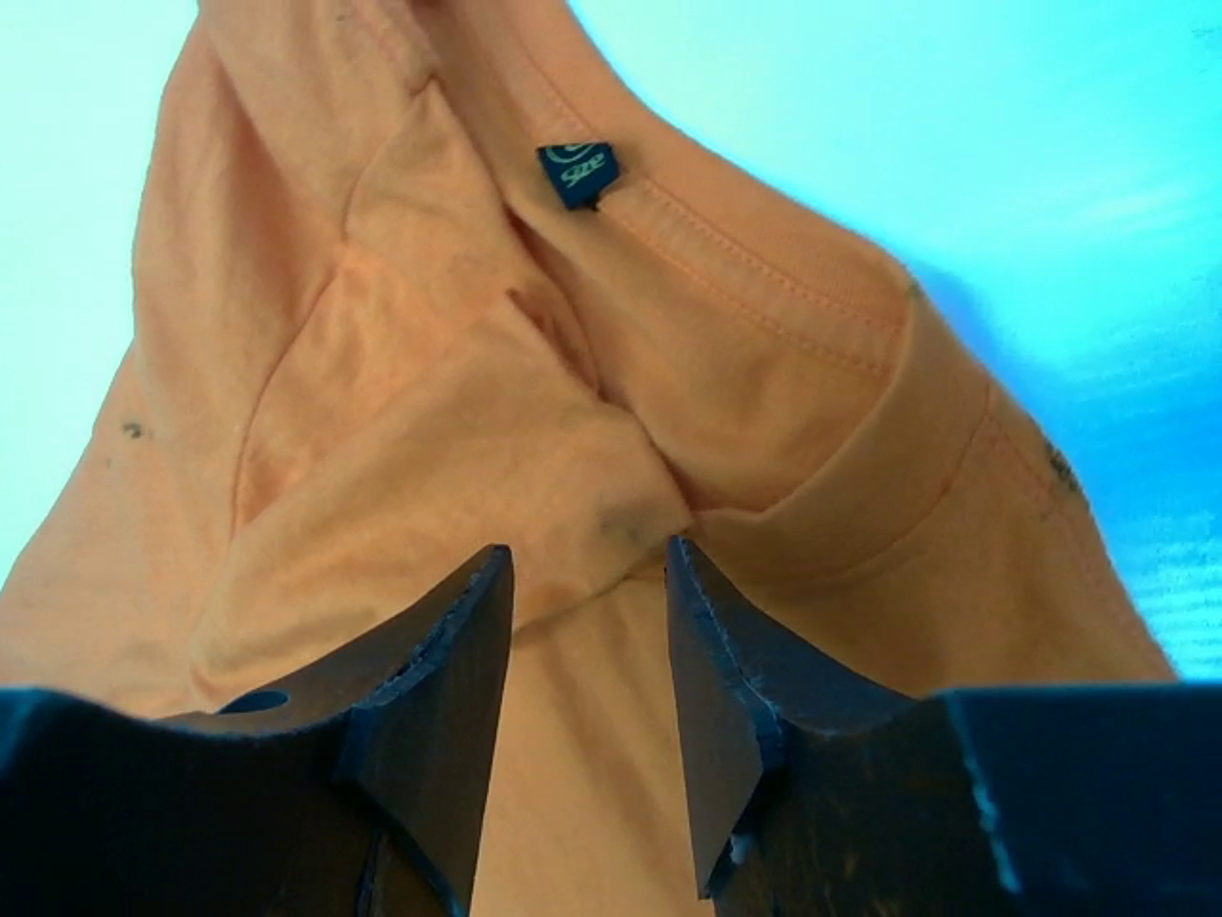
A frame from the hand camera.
Depth of the collar label seen at (577, 172) from the viewer? Use a full sentence.
Answer:
From the lens, the collar label seen at (577, 172) is about 0.157 meters away.
For my lab report, what is the width of the collar label seen at (577, 172)? Use a full sentence.
Answer:
Edge to edge, the collar label seen at (577, 172) spans 0.016 meters.
